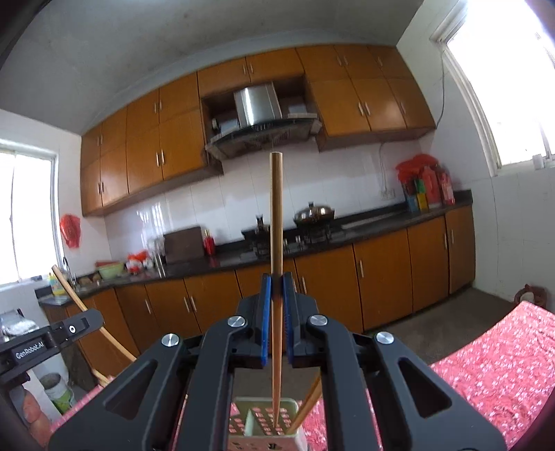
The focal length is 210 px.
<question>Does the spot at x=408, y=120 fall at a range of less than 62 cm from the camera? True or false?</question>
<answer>false</answer>
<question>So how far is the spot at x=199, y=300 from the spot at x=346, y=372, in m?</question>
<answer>1.477 m</answer>
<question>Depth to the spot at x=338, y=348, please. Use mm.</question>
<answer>61 mm</answer>
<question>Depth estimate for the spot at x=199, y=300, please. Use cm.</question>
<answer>133.7 cm</answer>
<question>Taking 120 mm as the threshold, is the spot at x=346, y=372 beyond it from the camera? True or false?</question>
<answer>false</answer>
